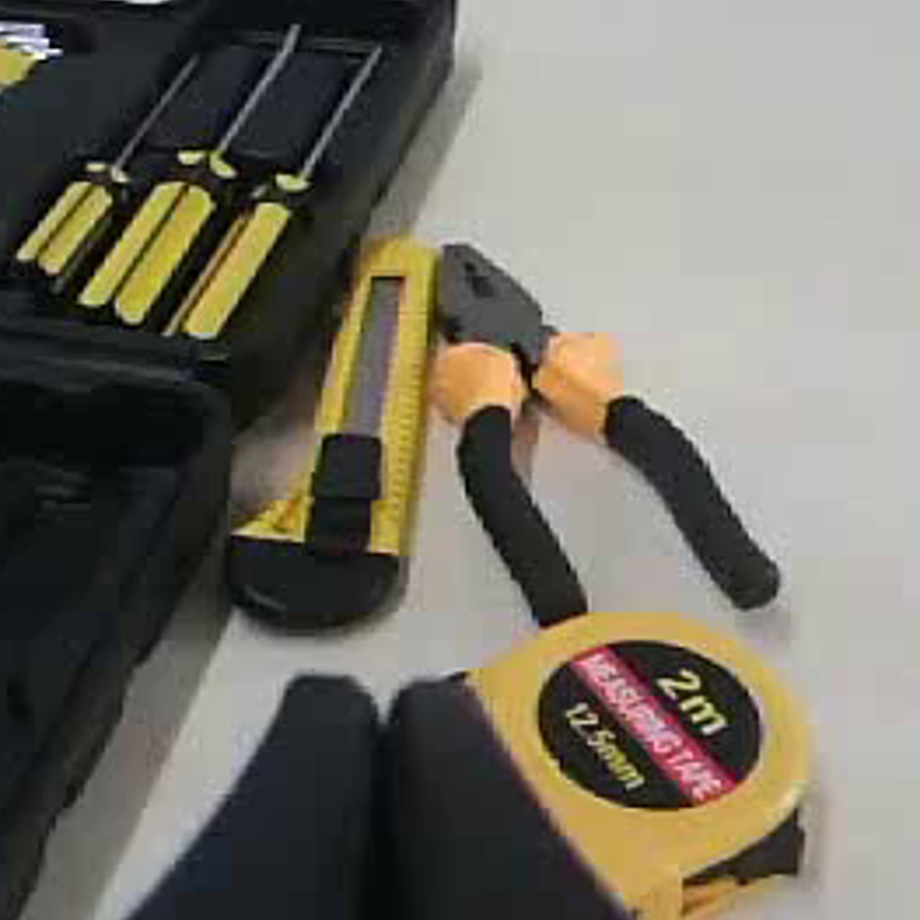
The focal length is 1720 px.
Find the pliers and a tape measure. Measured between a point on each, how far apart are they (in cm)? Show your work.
Pliers: pixel (501, 355), depth ~ 41.2 cm
Tape measure: pixel (659, 739), depth ~ 30.8 cm
Offset across the image ~ 7.2 cm
Depth offset = 41.2 - 30.8 = 10.4 cm
Straight-line distance = sqrt(offset across the image**2 + depth offset**2) = sqrt(7.2**2 + 10.4**2) = 12.6 cm
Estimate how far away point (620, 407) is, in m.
0.399
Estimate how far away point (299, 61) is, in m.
0.545
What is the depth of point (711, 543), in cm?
36.1
